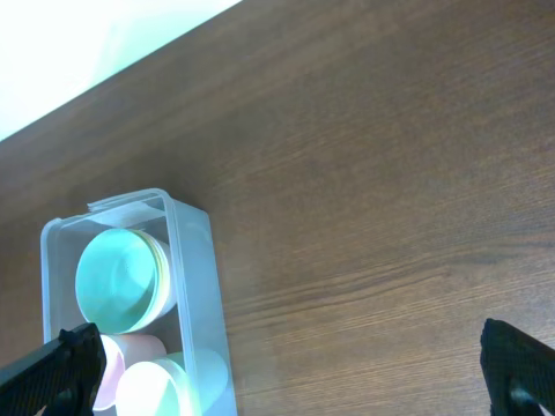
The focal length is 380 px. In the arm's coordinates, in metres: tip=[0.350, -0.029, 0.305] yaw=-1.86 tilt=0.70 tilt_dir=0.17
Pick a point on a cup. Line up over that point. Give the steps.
Cup: pixel (133, 348)
Going straight down, the gripper lands at: (391, 293)
Gap right in the picture ≈ -0.265 m
Gap up in the picture ≈ -0.061 m
Picture right, in the arm's axes = (cos(yaw), sin(yaw)) = (cos(-1.86), sin(-1.86)) = (-0.285, -0.958)
Picture up, in the arm's axes = (-sin(yaw), cos(yaw)) = (0.958, -0.285)
Move = gap right · picture right + gap up · picture up = -0.265 · (-0.285, -0.958) + (-0.061) · (0.958, -0.285) = (0.017, 0.271) m
Goal = tip + move = (0.350, -0.029) + (0.017, 0.271) = (0.367, 0.242) m
Distance to move = √(0.017² + 0.271²) = 0.272 m
Already lined up (within 0.02 m)? 0.272 ≥ 0.02, so no
